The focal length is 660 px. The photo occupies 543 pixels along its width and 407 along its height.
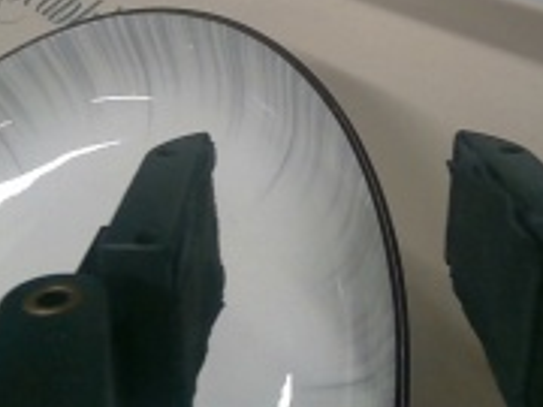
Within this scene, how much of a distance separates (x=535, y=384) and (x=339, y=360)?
63 mm

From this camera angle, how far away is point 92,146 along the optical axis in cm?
19.1

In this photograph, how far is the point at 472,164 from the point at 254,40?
0.064m

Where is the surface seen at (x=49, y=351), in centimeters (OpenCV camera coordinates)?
(-2.1, 1.4, 6.3)

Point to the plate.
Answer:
(13, 281)

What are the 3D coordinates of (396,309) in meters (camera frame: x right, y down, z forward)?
(0.019, 0.016, 0.100)

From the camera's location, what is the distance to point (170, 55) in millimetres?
166

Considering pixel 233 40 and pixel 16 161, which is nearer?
pixel 233 40

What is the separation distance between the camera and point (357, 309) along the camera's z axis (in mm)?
137

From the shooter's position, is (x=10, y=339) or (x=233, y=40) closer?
(x=10, y=339)

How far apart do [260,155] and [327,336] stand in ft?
0.153

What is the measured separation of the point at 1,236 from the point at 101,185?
0.036 meters

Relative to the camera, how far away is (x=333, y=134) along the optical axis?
125mm

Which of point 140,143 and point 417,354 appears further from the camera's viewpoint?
point 140,143

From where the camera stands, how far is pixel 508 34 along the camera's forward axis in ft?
0.472

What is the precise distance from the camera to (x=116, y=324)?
0.246 ft

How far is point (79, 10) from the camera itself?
235 mm

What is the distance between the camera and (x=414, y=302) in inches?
5.23
